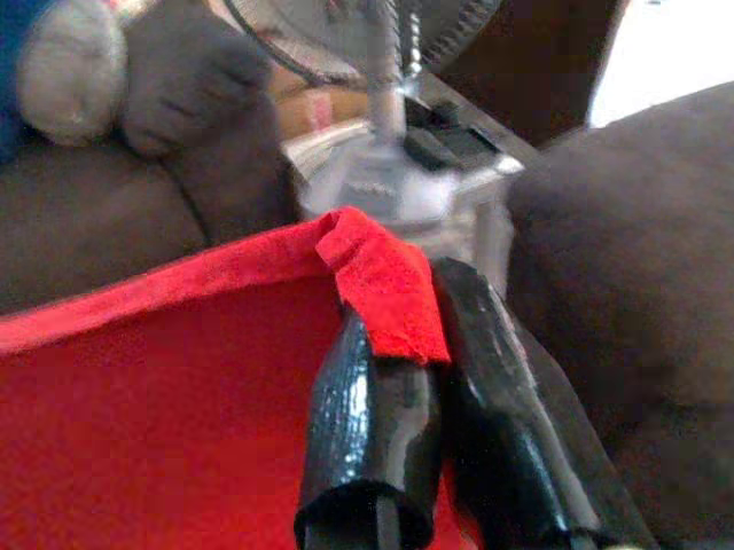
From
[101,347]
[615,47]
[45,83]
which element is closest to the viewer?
[101,347]

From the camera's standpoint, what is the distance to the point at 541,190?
418 millimetres

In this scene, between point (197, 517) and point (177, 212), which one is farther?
point (177, 212)

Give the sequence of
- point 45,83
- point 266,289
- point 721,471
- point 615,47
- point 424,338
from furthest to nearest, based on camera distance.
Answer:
point 615,47
point 45,83
point 721,471
point 266,289
point 424,338

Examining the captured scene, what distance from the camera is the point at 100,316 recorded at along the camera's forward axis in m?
0.117

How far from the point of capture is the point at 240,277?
0.099m

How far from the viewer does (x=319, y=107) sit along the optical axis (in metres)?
0.921

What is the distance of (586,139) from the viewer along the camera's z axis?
43.0 centimetres

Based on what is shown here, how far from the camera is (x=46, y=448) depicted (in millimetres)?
140

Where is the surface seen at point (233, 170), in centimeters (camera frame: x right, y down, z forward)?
(-23.8, -17.9, 83.4)

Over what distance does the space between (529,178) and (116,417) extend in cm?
39.4

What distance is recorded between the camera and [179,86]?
0.703 metres

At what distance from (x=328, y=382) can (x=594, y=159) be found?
1.372 feet

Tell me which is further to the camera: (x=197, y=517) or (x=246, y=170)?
(x=246, y=170)

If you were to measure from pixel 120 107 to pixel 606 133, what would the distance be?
0.700 m

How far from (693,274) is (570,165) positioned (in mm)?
134

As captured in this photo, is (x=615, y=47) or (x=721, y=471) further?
(x=615, y=47)

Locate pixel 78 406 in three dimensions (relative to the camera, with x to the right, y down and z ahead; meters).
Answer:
(-0.084, 0.040, 0.136)

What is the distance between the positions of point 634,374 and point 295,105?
75.0cm

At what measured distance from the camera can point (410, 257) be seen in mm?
76

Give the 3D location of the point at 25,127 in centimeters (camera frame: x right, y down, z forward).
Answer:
(-55.5, -23.2, 75.6)

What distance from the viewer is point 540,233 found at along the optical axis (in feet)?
1.375

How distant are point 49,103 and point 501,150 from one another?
2.362ft
